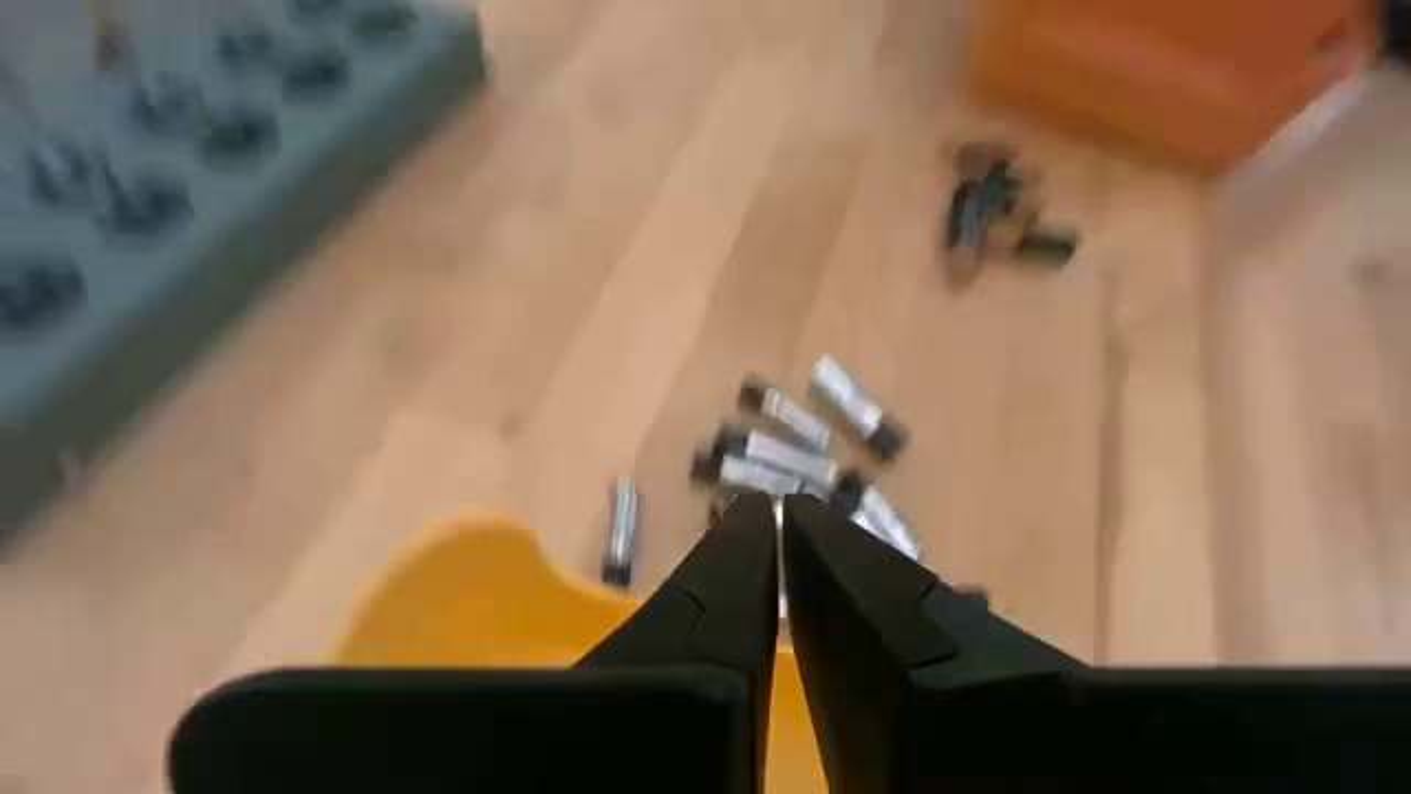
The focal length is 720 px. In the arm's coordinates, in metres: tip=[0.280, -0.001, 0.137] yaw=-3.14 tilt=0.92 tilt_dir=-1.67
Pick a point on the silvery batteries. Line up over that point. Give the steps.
Silvery batteries: pixel (799, 459)
Spot straight below the gripper: (682, 704)
Error right in the picture ≈ 0.042 m
Error up in the picture ≈ 0.089 m
Picture right, in the arm's axes = (cos(yaw), sin(yaw)) = (cos(-3.14), sin(-3.14)) = (-1.000, -0.002)
Picture up, in the arm's axes = (-sin(yaw), cos(yaw)) = (0.002, -1.000)
Move = error right × picture right + error up × picture up = 0.042 × (-1.000, -0.002) + 0.089 × (0.002, -1.000) = (-0.042, -0.089) m
Goal = tip + move = (0.280, -0.001) + (-0.042, -0.089) = (0.238, -0.090) m
Distance to move = √((-0.042)² + (-0.089)²) = 0.098 m
Lined up before moving (within 0.02 m)? 0.098 ≥ 0.02, so no
